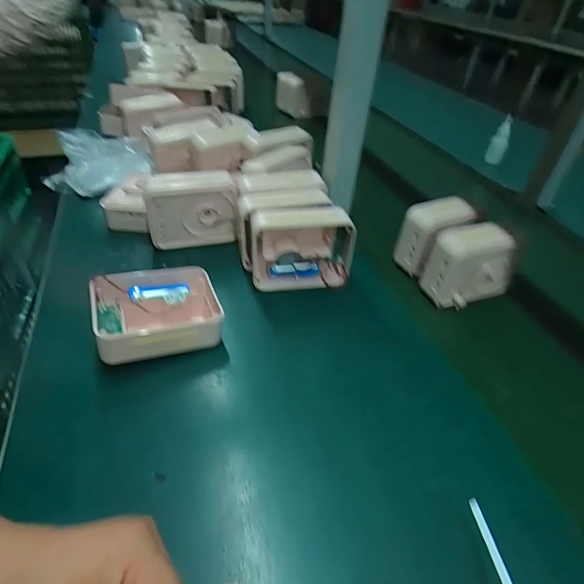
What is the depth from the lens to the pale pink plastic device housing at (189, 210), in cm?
56.5
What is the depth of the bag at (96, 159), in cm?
73.3
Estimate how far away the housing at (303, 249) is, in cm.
50.9
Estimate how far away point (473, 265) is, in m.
0.49
